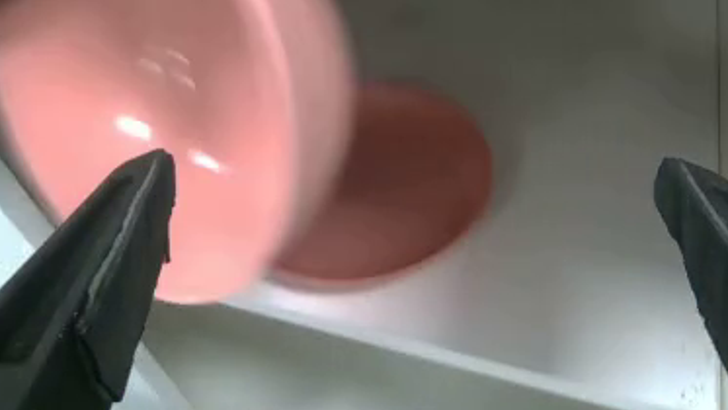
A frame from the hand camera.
range to point (719, 284): 10.4 centimeters
distance camera to point (504, 16): 55.8 centimeters
measured distance point (2, 225) to point (328, 268): 18.1 centimeters
depth of point (328, 268): 37.8 centimeters
camera proximity point (2, 225) vs point (371, 55): point (2, 225)
real distance point (371, 55) to point (719, 284): 46.5 centimeters
